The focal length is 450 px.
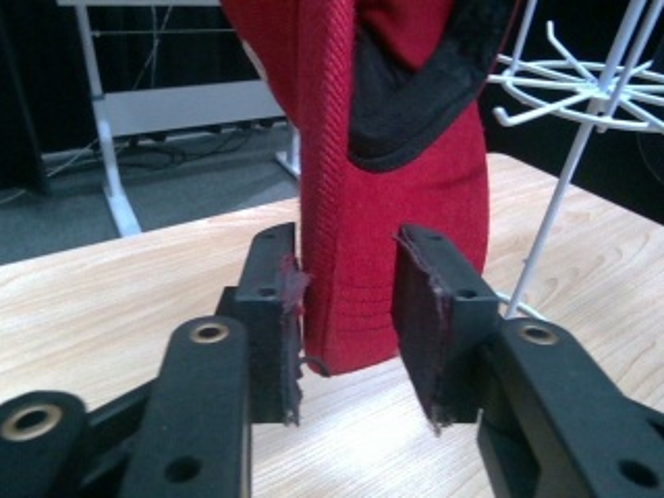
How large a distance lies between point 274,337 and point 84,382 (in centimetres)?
27.5

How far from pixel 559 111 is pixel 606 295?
0.289 meters

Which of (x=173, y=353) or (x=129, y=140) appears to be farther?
(x=129, y=140)

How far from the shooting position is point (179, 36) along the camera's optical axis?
1.631m

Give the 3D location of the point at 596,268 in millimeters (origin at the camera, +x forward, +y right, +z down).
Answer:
(472, 268, 20)

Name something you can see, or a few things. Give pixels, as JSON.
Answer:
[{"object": "red cap", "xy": [364, 208]}]

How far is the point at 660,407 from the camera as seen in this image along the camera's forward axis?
329 millimetres

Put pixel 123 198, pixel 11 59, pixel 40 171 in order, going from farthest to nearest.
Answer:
pixel 123 198
pixel 40 171
pixel 11 59

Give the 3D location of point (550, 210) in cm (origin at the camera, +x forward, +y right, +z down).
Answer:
(28.4, 13.4, -2.4)

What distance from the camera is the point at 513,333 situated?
0.240 feet

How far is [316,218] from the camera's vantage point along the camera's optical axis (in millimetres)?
96

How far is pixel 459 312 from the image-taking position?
0.077 meters

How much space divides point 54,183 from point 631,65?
193.0 cm

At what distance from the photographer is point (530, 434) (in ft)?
0.201

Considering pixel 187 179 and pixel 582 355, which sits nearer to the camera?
pixel 582 355

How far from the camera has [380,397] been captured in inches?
12.13

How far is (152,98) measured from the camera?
1.507 meters

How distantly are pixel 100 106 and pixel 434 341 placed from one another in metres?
1.605
